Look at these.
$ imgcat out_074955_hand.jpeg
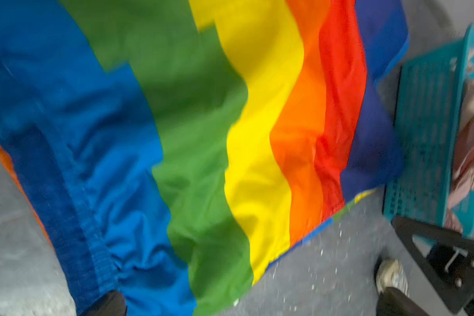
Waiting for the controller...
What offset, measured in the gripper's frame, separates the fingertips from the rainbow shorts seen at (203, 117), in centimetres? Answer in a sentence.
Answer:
Travel 3.3 centimetres left, 2.9 centimetres up and 11.7 centimetres forward.
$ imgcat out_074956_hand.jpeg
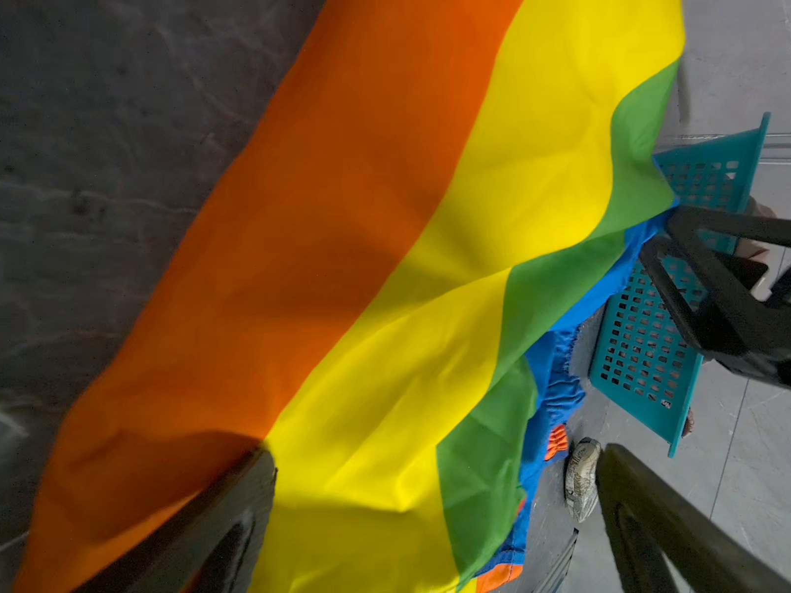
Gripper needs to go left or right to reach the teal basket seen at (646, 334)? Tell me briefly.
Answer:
Looks like right.
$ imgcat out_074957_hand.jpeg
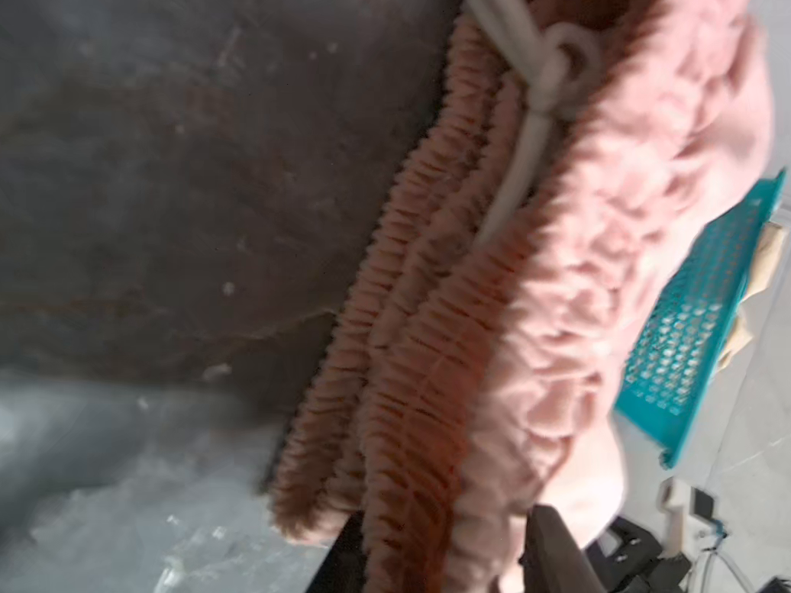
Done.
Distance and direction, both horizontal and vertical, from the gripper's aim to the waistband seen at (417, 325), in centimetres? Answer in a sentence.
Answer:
Go 0.5 centimetres left and 3.5 centimetres up.
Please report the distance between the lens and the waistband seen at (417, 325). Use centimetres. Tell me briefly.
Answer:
Close to 9.4 centimetres.
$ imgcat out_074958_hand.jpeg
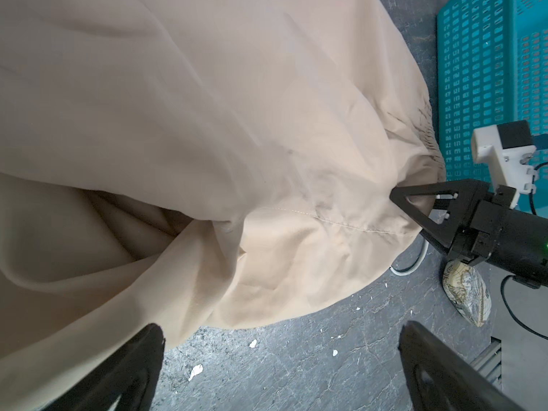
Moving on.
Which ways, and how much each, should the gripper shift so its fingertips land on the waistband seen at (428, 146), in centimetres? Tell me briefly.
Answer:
Roughly 20.1 centimetres right, 0.5 centimetres up and 26.1 centimetres forward.
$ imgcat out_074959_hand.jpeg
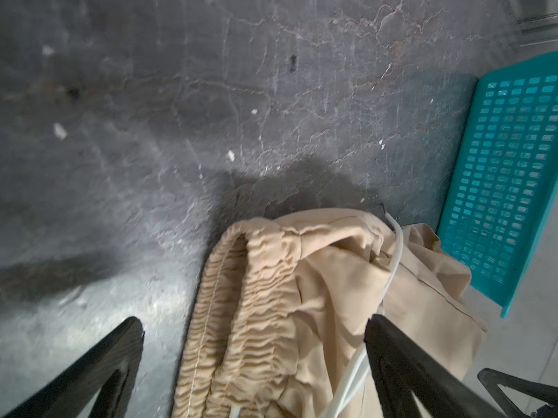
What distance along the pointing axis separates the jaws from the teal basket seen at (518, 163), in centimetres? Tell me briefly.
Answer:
Around 22.3 centimetres forward.
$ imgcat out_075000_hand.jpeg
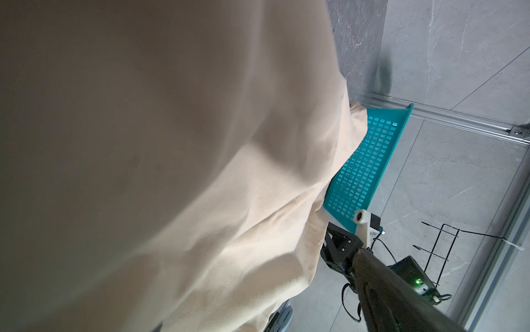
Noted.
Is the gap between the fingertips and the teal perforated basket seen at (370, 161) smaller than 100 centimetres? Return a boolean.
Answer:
True
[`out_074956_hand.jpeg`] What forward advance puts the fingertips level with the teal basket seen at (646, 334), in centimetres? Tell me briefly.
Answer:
The teal basket seen at (646, 334): 25.1 centimetres.
